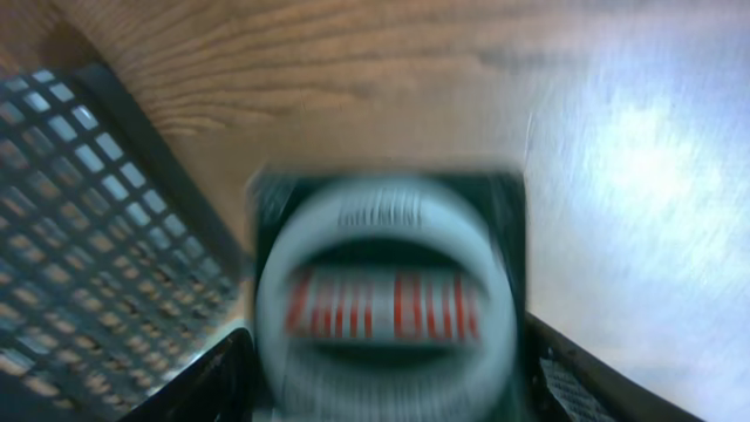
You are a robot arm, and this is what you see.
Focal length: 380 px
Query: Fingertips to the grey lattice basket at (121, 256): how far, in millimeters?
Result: about 404mm
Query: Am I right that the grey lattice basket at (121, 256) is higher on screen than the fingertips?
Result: yes
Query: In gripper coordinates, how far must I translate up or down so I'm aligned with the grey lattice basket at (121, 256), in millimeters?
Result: down: 140mm
